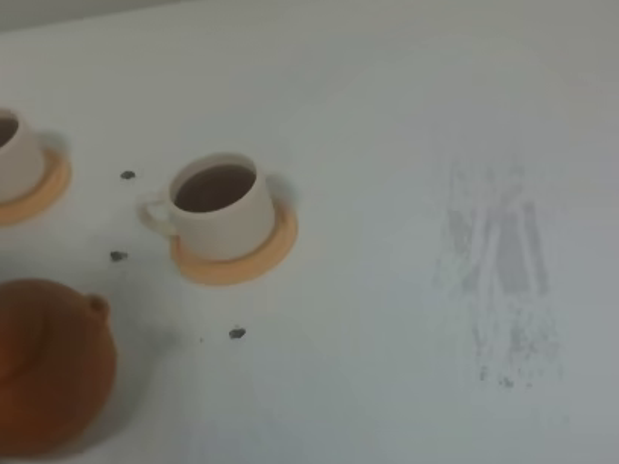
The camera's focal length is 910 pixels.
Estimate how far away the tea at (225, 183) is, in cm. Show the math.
Physical span ≈ 4.7 cm
Edge pixels: (175, 204), (254, 172)
Span in pixels = √((254 − 175)² + (204 − 172)²) = 85 px
Distance from the camera = focal length × physical span ÷ span in pixels = 910 × 4.7 ÷ 85 = 50.3 cm
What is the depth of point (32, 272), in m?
0.543
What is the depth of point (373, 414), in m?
0.427
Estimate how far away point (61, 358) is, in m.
0.396
